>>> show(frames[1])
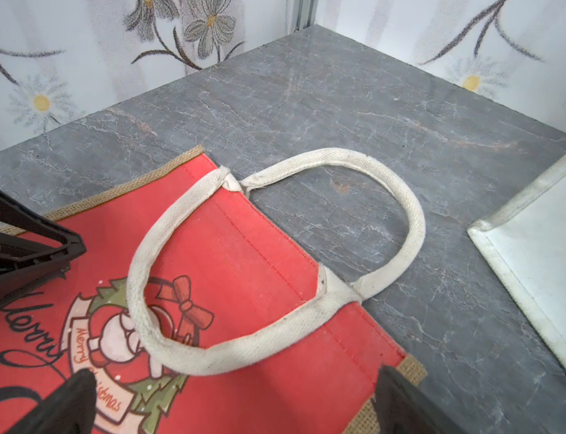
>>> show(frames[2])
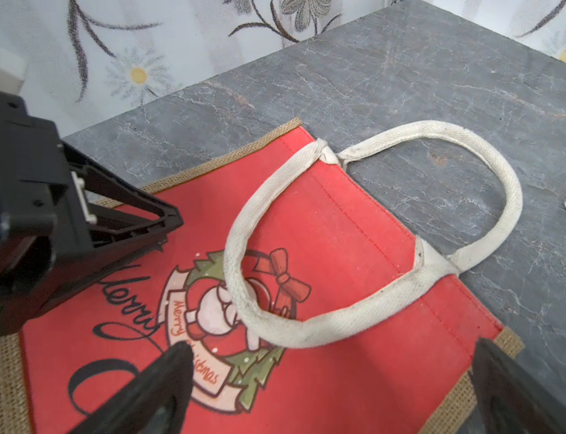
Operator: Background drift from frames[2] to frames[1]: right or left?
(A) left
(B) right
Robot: A
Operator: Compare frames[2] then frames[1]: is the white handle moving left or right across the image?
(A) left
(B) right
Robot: A
